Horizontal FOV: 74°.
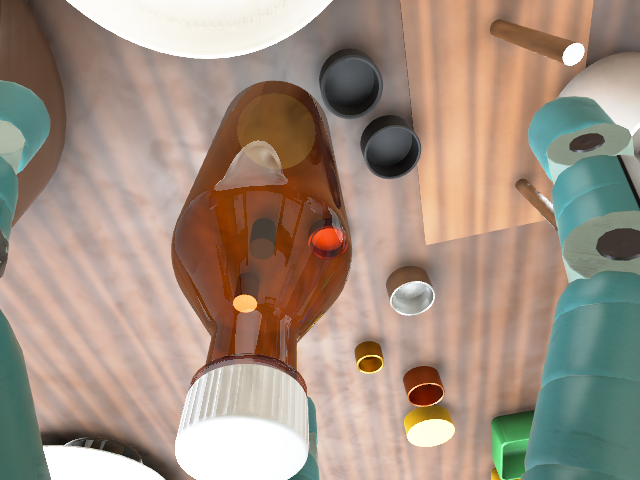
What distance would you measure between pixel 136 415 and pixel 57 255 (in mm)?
224

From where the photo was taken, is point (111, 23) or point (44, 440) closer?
point (111, 23)

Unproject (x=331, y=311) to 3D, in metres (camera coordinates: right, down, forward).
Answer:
(0.011, 0.069, 0.408)

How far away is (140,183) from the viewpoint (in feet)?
1.064

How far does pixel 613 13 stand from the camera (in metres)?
0.275

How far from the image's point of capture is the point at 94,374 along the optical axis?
440 millimetres

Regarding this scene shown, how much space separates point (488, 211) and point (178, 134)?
251 mm

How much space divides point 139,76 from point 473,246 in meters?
0.294

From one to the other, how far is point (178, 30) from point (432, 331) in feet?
1.128

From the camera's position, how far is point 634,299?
6.1 centimetres

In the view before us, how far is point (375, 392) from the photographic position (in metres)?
0.480

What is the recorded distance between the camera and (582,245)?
2.87 inches

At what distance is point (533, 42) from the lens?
0.224 m

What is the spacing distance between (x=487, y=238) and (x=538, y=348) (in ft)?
0.549

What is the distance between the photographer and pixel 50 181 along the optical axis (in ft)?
1.050

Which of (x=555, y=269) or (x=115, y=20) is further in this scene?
(x=555, y=269)

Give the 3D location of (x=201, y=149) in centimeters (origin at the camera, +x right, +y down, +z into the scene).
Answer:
(-8.7, -6.6, 31.2)

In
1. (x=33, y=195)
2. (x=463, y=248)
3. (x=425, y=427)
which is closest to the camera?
(x=33, y=195)

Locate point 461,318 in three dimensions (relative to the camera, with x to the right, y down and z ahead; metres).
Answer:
(0.140, 0.078, 0.421)

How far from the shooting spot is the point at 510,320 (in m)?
0.426

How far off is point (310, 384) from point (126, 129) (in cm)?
31.6

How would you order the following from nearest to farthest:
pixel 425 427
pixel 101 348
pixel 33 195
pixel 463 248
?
pixel 33 195 → pixel 463 248 → pixel 101 348 → pixel 425 427

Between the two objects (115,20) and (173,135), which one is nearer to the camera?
(115,20)
